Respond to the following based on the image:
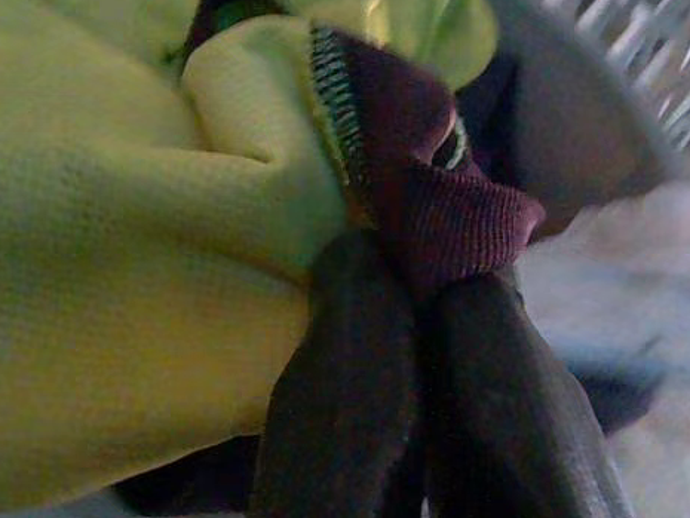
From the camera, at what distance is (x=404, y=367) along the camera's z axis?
63 millimetres

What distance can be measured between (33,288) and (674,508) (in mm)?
951

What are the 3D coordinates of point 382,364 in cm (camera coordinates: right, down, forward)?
(0.4, 1.1, 6.3)

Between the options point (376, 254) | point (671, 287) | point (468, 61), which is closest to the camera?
point (376, 254)

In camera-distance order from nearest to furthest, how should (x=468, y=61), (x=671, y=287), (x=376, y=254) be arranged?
(x=376, y=254) < (x=671, y=287) < (x=468, y=61)

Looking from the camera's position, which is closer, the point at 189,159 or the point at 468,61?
the point at 189,159

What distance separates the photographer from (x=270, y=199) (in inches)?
3.39

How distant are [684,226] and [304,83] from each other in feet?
0.528

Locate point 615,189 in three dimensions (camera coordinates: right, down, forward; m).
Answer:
(0.115, -0.030, 0.251)

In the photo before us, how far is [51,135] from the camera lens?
0.085 metres

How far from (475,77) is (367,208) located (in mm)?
225

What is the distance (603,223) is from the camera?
23.0 cm

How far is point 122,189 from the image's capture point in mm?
83

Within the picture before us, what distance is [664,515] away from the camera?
0.812m

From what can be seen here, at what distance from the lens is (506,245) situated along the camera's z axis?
0.076 metres

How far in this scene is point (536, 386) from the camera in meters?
0.061

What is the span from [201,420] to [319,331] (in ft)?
0.104

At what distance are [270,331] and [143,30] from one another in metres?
0.164

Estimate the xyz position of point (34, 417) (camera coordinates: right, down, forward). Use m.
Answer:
(-0.043, 0.022, 0.085)

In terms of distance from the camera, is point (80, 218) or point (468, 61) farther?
point (468, 61)

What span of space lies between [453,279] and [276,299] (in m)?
0.029

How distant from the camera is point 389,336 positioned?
0.065 meters
